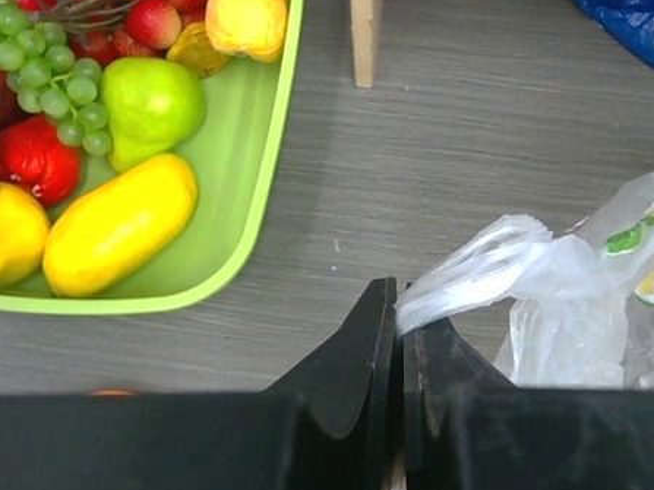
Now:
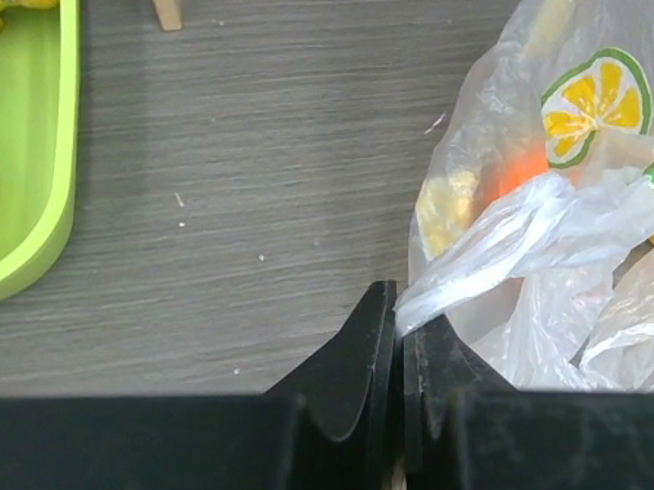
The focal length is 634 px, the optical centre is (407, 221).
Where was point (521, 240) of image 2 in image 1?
moved
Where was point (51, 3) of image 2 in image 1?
[274, 60]
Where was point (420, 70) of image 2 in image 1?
[576, 169]
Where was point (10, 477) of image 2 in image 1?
on the gripper
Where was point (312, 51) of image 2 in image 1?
[480, 131]
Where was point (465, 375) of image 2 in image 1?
on the gripper
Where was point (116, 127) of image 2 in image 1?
[298, 168]
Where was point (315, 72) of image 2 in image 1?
[478, 151]
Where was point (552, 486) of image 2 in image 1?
on the gripper
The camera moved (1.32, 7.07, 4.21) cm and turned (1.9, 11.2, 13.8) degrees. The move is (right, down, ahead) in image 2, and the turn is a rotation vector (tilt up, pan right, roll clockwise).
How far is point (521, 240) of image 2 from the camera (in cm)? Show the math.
In image 1: it moved, so can't triangulate
Depth by eye ≈ 12.0 cm
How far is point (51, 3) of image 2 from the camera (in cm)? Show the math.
In image 1: (274, 60)
Lens distortion: small
Corrected for the turn = (274, 60) rotated by (-1.9, -11.2, -13.8) degrees = (105, 126)
Parallax in y = 126 - 3 = 123 px
Pixels from centre = 126 - 221 = -95 px
Depth = (focal length · move down - pixels from centre · move ahead) / parallax = (634 · 7.07 - (-95) · 4.21) / 123 = (4482.38 - (-399.95)) / 123 = 4882.33 / 123 = 39.7 cm
